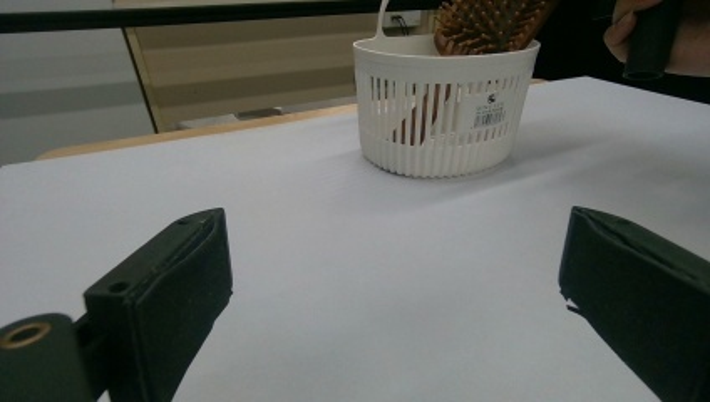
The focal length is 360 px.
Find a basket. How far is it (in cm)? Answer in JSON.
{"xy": [439, 104], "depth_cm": 27.5}
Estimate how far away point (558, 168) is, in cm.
32.7
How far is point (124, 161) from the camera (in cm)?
36.0
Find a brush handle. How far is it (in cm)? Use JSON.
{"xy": [657, 25], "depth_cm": 25.6}
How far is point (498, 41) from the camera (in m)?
0.307
